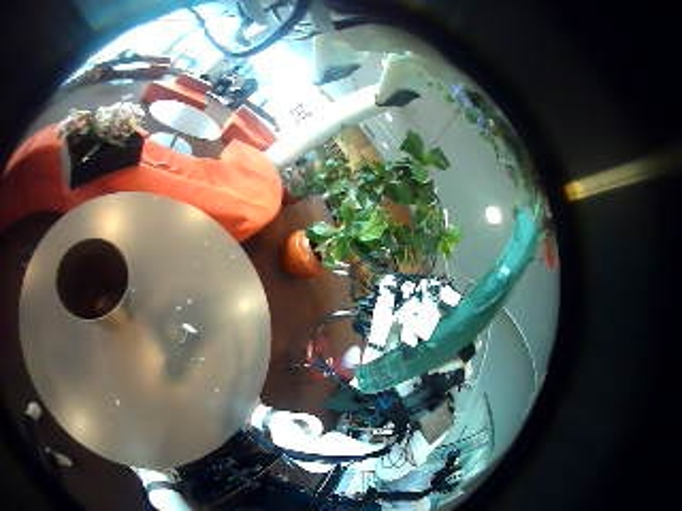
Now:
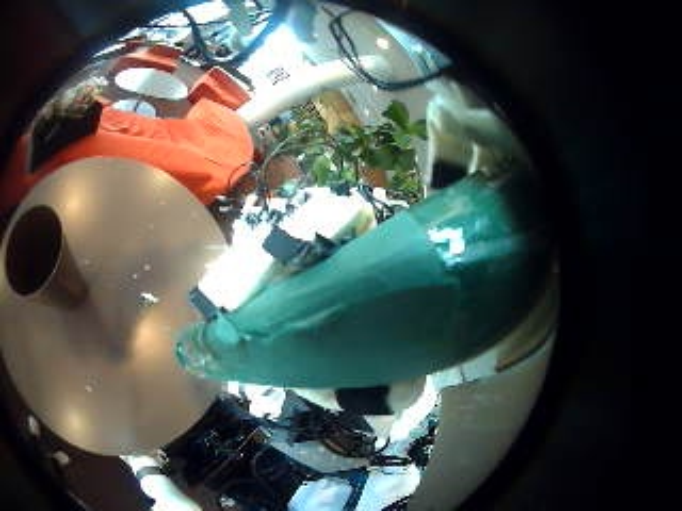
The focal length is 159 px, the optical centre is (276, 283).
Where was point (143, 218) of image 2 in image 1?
[189, 256]
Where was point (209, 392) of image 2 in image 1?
[234, 423]
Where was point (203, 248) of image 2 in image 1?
[241, 287]
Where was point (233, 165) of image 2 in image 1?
[265, 207]
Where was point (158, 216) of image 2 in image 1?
[202, 255]
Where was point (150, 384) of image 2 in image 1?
[180, 408]
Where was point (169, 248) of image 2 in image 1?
[211, 285]
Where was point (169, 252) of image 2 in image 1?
[211, 289]
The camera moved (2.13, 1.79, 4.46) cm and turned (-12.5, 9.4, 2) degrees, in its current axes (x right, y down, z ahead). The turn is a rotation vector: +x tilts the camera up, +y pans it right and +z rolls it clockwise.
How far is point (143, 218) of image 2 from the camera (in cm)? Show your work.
Same point in image 1: (189, 256)
Lens distortion: too large to triangulate
Depth ~ 37.1 cm
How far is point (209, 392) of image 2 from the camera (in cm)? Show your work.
Same point in image 1: (234, 423)
Lens distortion: too large to triangulate
Depth ~ 44.2 cm
